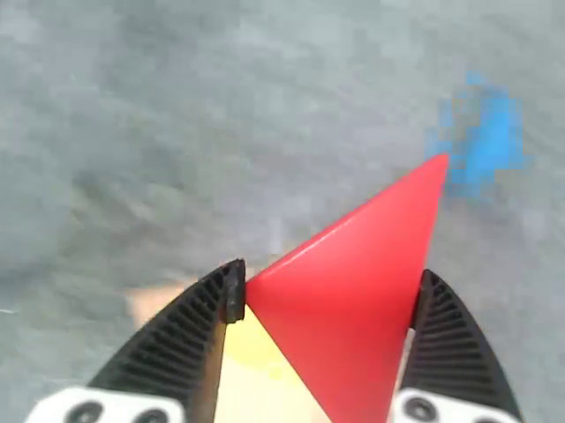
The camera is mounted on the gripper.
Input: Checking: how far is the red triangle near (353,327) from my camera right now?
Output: 11.7 centimetres
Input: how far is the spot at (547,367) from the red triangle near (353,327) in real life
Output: 16.9 centimetres
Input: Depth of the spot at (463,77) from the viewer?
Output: 16.9 centimetres
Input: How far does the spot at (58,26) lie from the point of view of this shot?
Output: 15.3 centimetres
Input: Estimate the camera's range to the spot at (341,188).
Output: 18.0 centimetres
